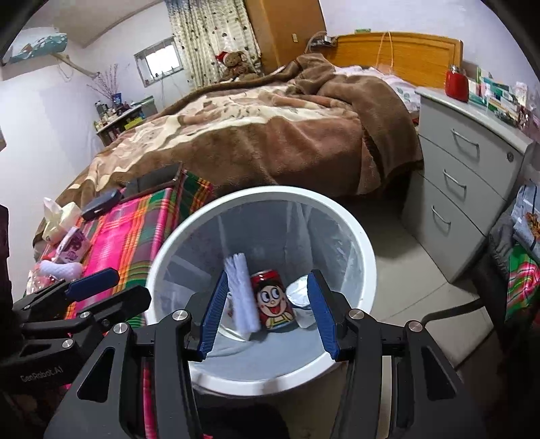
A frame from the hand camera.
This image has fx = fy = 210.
**Question:** I'm wondering how far point <411, 265> is from point <351, 339>. Measure in centimetres. Reply in plain English.
**Answer:** Point <351, 339> and point <411, 265> are 74.8 centimeters apart.

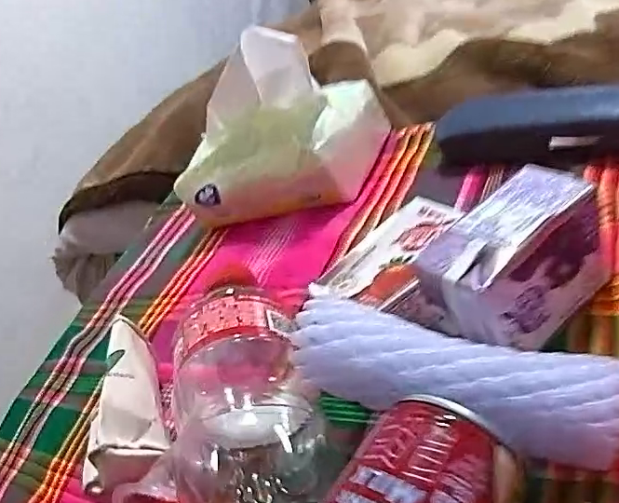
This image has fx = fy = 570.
**Question:** I'm wondering how far point <506, 326> is from point <164, 139>. Measure in centimetres. Reply in plain English.
**Answer:** Point <164, 139> and point <506, 326> are 60.7 centimeters apart.

